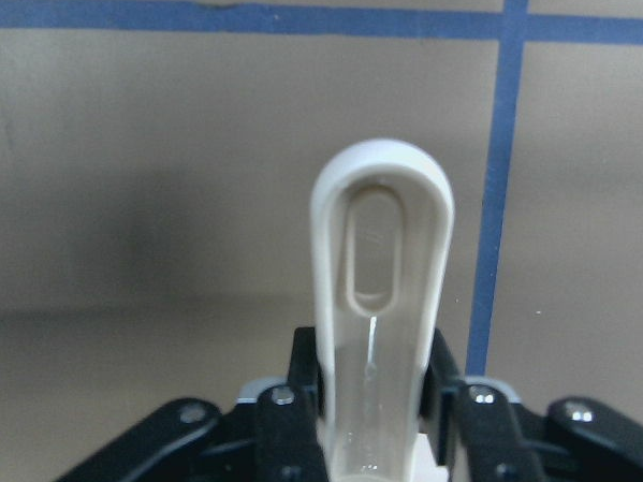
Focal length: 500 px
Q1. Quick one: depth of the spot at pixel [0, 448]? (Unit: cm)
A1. 22 centimeters

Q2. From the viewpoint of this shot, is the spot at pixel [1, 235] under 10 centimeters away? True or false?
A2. false

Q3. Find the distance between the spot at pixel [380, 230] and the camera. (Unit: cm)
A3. 20 centimeters

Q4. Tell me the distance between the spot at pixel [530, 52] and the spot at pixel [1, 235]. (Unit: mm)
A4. 215 millimeters

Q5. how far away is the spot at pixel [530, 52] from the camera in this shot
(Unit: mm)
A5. 189 millimeters

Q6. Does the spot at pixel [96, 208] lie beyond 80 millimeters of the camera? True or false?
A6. true

